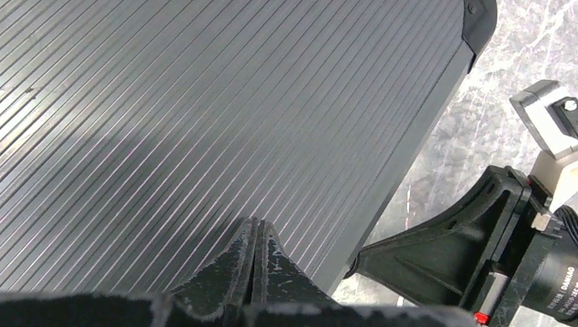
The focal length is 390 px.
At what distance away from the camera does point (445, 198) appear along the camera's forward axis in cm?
36.1

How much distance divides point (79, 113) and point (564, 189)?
241mm

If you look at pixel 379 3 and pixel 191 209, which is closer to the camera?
pixel 191 209

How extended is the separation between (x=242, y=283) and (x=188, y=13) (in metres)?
0.101

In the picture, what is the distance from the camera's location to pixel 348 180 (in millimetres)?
185

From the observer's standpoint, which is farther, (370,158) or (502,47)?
(502,47)

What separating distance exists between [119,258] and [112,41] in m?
0.072

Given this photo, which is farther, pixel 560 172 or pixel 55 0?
pixel 560 172

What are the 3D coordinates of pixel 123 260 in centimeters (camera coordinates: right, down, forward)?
(-5.6, 3.3, 12.7)

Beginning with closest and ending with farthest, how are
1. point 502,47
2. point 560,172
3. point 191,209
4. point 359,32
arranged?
point 191,209 < point 359,32 < point 560,172 < point 502,47

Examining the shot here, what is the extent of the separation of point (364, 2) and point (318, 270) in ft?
0.417

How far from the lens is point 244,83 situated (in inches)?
6.00

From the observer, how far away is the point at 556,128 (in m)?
0.217

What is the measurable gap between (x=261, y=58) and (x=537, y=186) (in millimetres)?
186

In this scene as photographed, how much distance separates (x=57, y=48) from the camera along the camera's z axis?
118mm

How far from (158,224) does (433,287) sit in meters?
0.203

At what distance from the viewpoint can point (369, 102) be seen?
0.191 m

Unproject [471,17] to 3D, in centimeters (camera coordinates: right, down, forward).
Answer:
(10.2, -8.2, 22.3)

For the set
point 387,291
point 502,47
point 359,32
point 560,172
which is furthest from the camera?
point 502,47

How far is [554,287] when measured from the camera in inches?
8.83

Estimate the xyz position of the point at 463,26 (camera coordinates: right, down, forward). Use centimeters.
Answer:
(9.7, -7.6, 22.1)

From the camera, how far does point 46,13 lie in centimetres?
11.7

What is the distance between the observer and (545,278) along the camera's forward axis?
225 mm
